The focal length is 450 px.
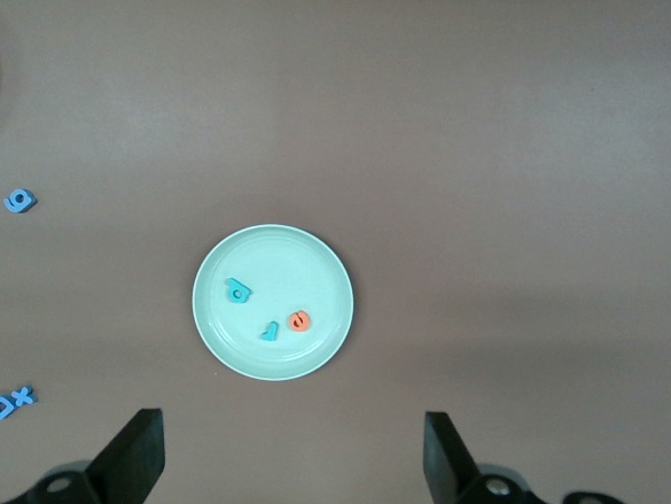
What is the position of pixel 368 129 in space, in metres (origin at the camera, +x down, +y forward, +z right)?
(-0.148, 0.540, 0.040)

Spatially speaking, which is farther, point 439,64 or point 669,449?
point 669,449

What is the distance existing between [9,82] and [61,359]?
1.173ft

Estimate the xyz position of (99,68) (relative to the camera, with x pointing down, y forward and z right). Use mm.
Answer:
(-222, 532, -286)

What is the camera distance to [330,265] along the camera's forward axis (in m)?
0.551

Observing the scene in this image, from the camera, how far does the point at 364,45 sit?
527 millimetres

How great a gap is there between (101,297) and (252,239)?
21.9 cm

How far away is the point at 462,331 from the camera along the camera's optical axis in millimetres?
574

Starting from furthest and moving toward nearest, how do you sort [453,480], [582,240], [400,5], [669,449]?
1. [669,449]
2. [582,240]
3. [400,5]
4. [453,480]

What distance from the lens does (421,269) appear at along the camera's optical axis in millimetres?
563

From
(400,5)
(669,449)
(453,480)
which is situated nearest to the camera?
(453,480)

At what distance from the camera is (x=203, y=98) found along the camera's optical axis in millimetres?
536

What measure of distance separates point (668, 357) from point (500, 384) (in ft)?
0.716

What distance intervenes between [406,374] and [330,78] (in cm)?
38.5

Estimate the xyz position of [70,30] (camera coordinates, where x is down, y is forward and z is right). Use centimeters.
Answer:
(-26.6, 52.6, -31.8)

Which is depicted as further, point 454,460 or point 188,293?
point 188,293

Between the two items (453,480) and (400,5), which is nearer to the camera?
(453,480)

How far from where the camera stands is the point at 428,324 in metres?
0.573

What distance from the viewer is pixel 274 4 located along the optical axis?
522 millimetres

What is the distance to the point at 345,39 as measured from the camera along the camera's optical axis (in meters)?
0.527

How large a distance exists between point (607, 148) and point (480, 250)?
0.637 ft

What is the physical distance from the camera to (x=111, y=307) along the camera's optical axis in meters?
0.573

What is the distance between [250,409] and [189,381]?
89mm
